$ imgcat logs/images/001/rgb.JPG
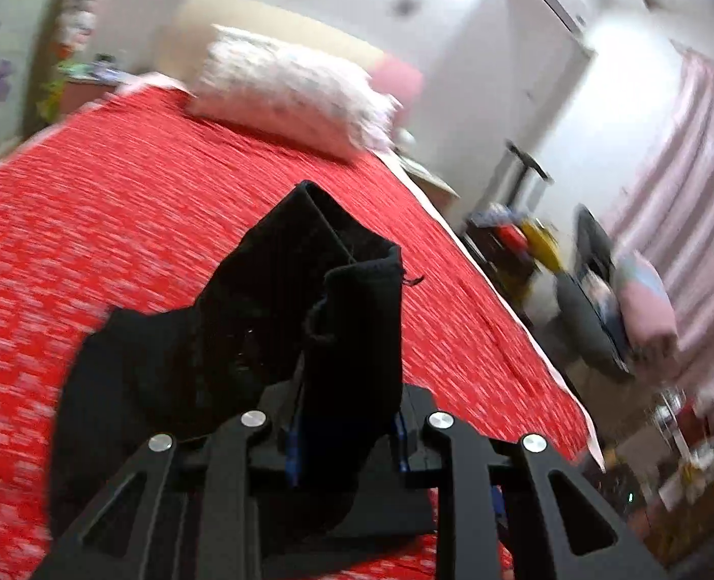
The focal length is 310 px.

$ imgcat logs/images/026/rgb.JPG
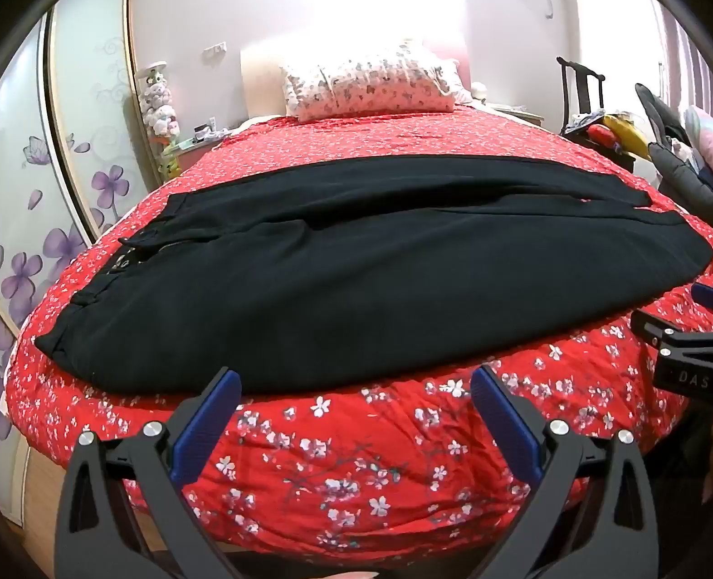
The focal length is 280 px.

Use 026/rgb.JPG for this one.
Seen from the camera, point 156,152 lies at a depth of 56 inches.
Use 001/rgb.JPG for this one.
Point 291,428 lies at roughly 3 inches from the camera.
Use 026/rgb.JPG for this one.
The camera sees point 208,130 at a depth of 54 inches.
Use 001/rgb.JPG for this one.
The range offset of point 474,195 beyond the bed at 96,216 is 73 inches.
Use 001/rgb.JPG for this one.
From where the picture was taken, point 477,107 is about 72 inches away.
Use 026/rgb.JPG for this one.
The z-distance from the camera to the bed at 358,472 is 4 inches.
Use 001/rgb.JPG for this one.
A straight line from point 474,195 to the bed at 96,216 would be 93 inches long.
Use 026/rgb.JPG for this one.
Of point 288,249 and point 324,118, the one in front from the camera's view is point 288,249.
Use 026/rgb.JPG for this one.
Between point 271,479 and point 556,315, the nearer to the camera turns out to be point 271,479.
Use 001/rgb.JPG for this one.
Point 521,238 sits 60 inches from the camera.
